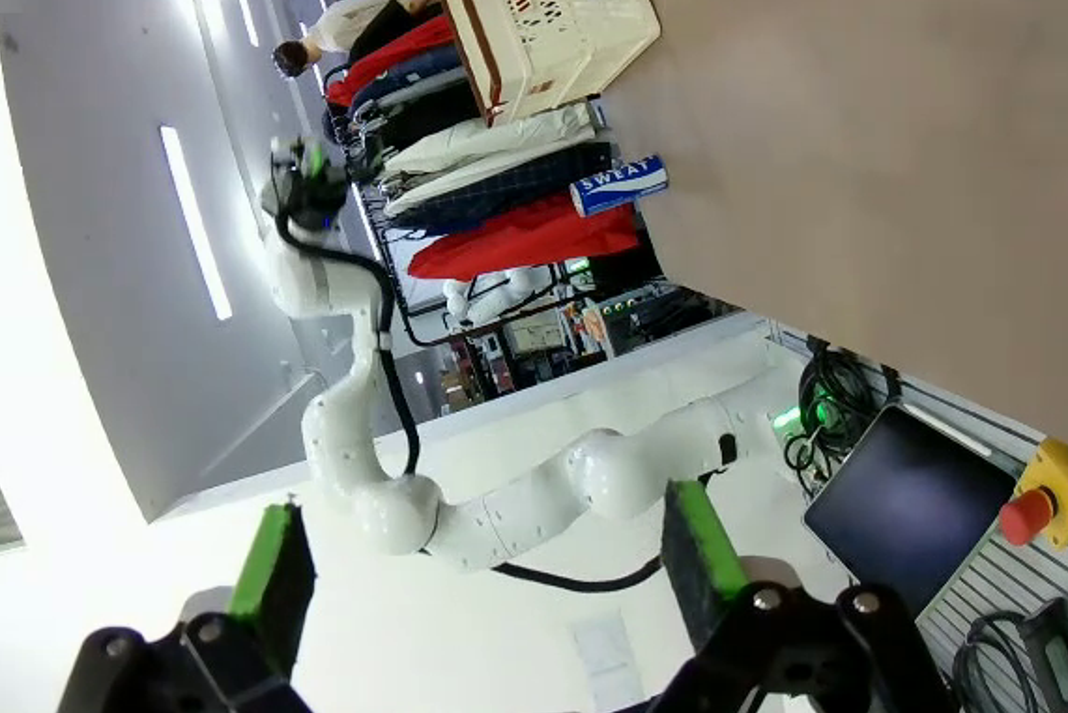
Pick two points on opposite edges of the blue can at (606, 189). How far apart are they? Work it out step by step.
Real size ≈ 13.9 cm
Opposite edges: (573, 201), (665, 170)
Size in pixels = √((665 - 573)² + (201 - 170)²) = 97 px
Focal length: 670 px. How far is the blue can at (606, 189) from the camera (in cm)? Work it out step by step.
Depth = focal length · real size / size in pixels = 670 · 13.9 / 97 = 96.0 cm
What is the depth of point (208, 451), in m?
2.79
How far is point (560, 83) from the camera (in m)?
0.86
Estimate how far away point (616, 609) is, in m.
1.94
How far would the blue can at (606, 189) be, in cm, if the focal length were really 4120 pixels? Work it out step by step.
Depth = focal length · real size / size in pixels = 4120 · 13.9 / 97 = 590.4 cm
